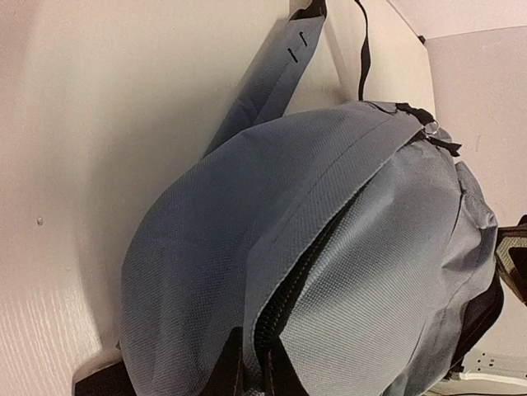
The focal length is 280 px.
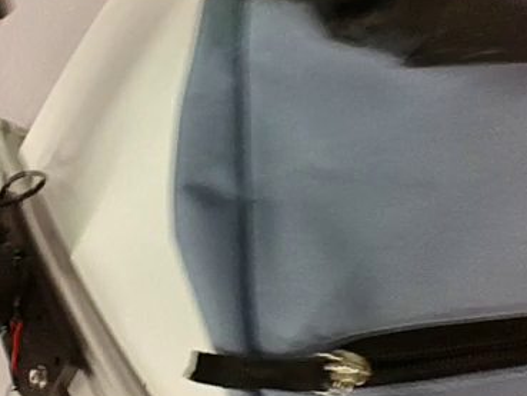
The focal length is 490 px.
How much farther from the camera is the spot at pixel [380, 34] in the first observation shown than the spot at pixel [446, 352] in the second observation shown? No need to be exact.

22 centimetres.

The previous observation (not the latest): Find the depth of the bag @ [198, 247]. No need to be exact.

12 centimetres.

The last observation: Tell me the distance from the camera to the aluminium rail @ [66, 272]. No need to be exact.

32 centimetres.

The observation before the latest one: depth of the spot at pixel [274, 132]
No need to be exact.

14 centimetres.

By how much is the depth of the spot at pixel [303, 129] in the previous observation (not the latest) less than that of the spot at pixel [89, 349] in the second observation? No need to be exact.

14 centimetres.

